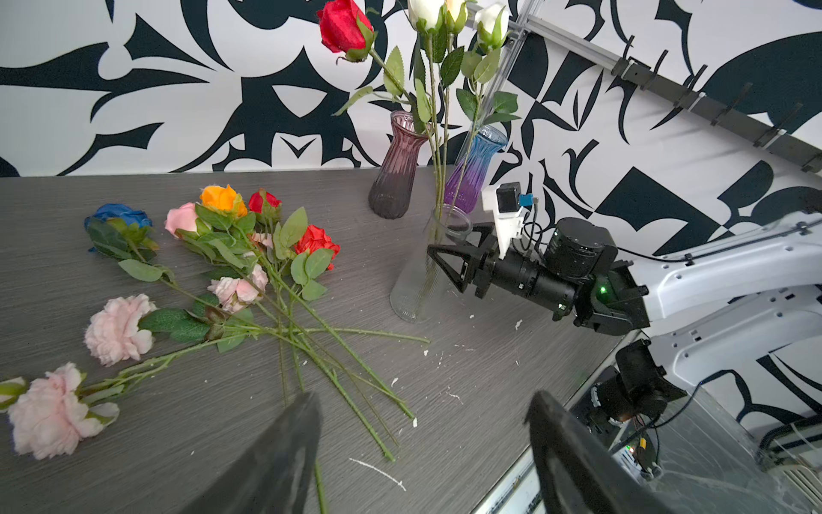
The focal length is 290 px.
[request] A horizontal line sweeps up the photo from the bottom edge. Which of the red bloom near (x=315, y=240) or the frilly pink bloom near (x=115, y=339) does it touch first?
[reply] the frilly pink bloom
[request] If the image were flipped top to bottom before planning, on which side, right or left, would the frilly pink bloom near (x=115, y=339) appear?
[reply] left
[request] If the gripper must move away from the red bloom near (x=315, y=240), should it shift right or left in this view?
[reply] right
[request] A box must be placed so both the red bloom near (x=315, y=240) and the frilly pink bloom near (x=115, y=339) are to its right in the image. Which one should it sit just beside, the red bloom near (x=315, y=240) or the frilly pink bloom near (x=115, y=339)?
[reply] the frilly pink bloom
[request] With y measured upward from the image's bottom edge, which of the red bloom near (x=315, y=240) or the frilly pink bloom near (x=115, y=339) comes first when sorting by y ascending?
[reply] the frilly pink bloom
